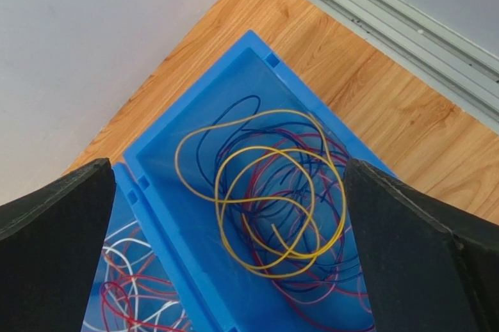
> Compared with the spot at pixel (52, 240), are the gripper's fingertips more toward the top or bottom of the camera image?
Top
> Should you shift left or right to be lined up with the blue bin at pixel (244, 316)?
Right
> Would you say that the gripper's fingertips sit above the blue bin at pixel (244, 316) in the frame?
Yes
